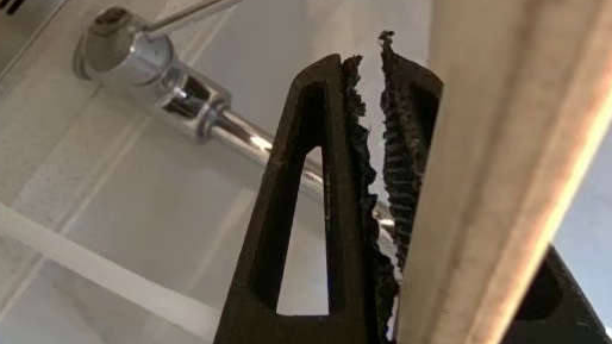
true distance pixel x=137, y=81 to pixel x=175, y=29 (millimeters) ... 51
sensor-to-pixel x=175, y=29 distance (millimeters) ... 590
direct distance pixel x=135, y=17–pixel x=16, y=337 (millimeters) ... 254
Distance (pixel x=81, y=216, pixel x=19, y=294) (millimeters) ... 73
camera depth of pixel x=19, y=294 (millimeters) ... 584
